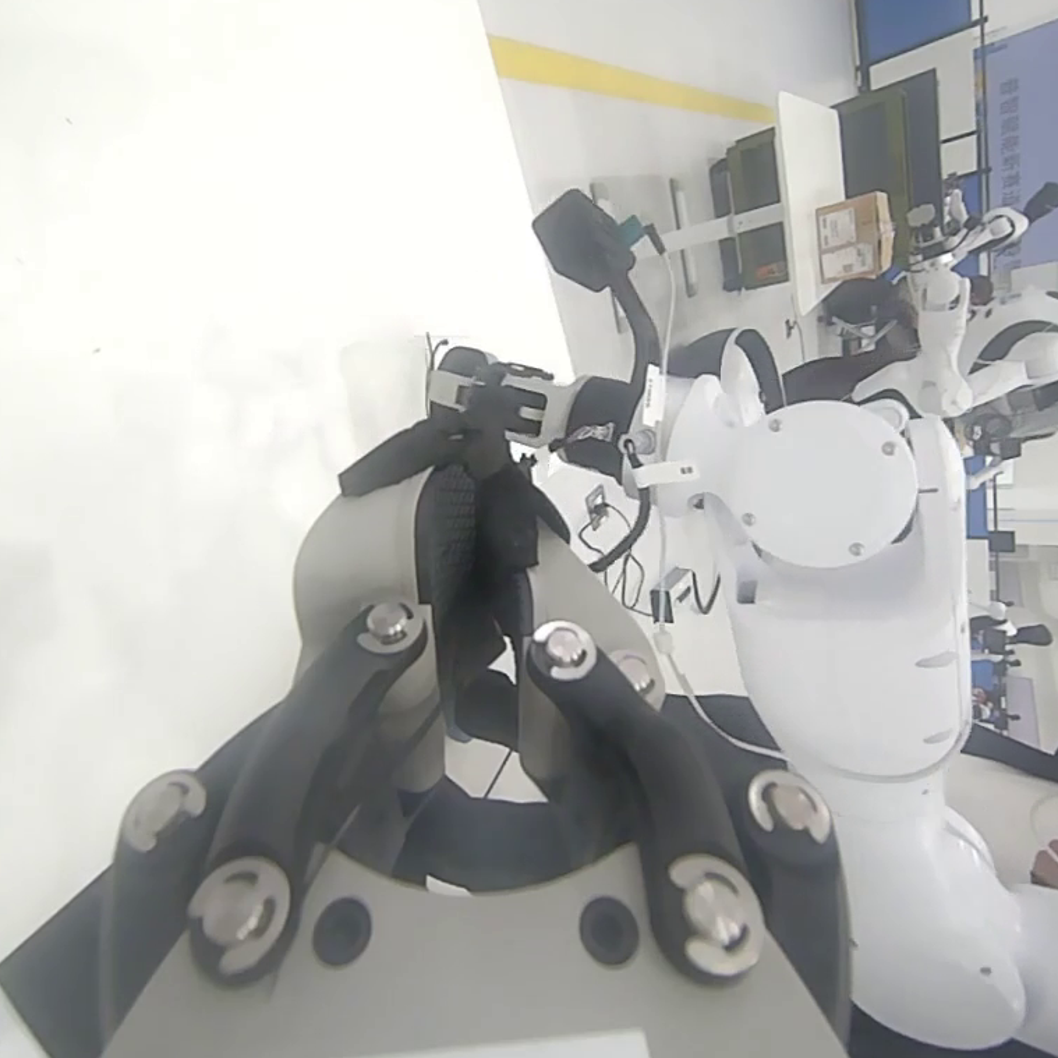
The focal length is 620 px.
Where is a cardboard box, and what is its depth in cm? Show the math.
Location: (856, 234)
Edge pixels: (844, 202), (863, 276)
Span in the image = √((863 − 844)² + (276 − 202)²) = 76 px
Physical span ≈ 23.9 cm
Distance from the camera = focal length × physical span ÷ span in the image = 620 × 23.9 ÷ 76 = 195.0 cm
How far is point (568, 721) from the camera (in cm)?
8.7
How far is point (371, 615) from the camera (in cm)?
9.5
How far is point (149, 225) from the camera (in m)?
0.332
